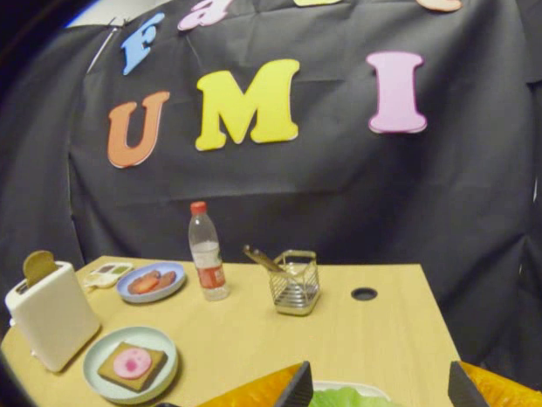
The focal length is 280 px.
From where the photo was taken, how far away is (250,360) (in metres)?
0.373

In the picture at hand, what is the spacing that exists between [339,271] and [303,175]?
0.333 m

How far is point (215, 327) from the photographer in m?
0.482

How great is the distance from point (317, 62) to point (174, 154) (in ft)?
1.892

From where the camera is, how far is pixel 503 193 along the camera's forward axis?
0.609 m

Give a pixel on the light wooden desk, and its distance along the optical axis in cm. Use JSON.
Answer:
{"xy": [380, 331], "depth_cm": 38.6}

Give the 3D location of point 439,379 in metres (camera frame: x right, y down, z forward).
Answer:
(0.192, 0.261, 0.243)

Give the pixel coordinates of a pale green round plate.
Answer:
(102, 381)

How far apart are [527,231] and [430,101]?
0.543m

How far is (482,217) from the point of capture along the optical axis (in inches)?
25.60

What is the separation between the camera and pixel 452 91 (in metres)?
0.641

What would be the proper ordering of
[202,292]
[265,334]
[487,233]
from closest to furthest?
[265,334]
[202,292]
[487,233]

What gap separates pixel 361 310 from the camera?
0.465 m

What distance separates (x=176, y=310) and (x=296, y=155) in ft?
1.874

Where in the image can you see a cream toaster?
[52, 315]

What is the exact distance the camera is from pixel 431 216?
2.356 ft

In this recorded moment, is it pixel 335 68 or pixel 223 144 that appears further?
pixel 223 144

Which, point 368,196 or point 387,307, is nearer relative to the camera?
point 387,307

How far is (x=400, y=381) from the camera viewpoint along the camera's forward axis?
26.3 centimetres

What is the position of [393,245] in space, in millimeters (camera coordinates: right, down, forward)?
(361, 144, 770)

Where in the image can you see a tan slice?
[38,265]
